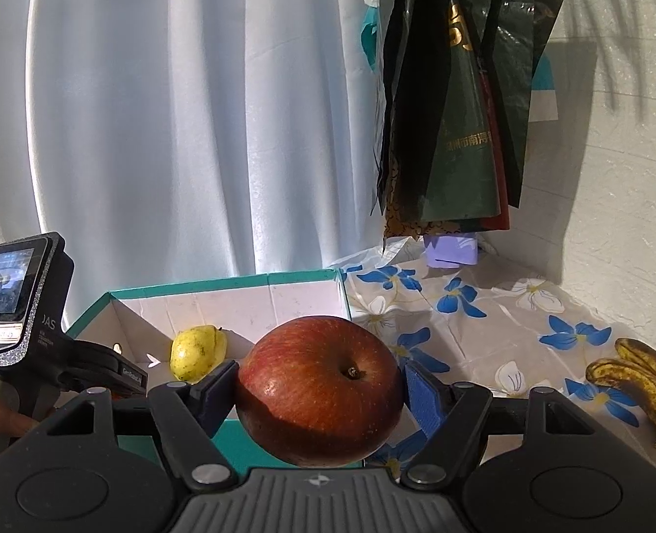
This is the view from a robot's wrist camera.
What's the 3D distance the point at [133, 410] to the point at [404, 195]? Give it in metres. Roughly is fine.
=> 0.40
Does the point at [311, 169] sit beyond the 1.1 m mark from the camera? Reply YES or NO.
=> NO
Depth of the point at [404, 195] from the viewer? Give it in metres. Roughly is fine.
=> 0.43
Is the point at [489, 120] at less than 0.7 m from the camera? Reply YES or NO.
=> YES
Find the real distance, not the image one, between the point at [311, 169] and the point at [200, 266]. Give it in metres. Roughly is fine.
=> 0.24
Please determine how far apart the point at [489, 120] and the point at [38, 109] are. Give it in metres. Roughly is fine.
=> 0.57
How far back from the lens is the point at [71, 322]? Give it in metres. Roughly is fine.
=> 0.49
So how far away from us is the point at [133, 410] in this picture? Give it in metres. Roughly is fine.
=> 0.08
